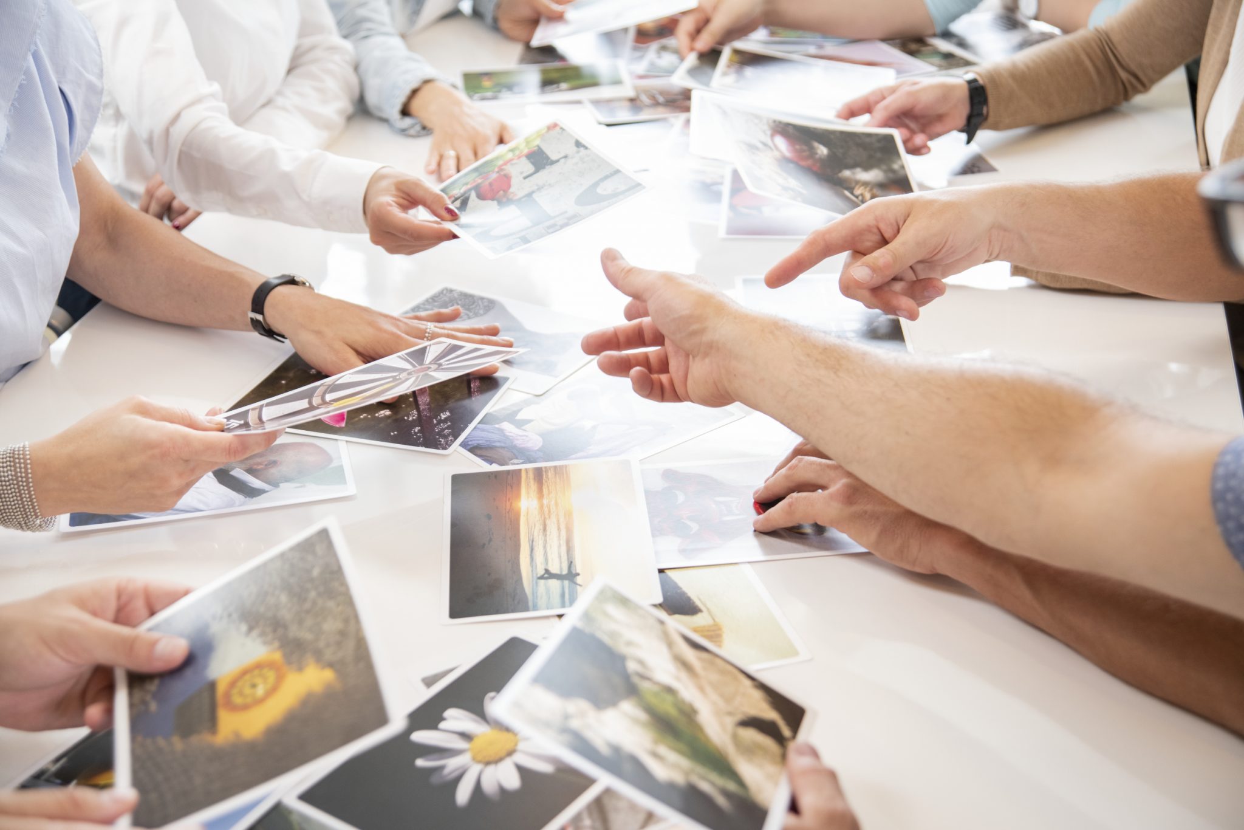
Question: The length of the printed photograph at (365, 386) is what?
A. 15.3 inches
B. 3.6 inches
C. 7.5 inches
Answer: C.

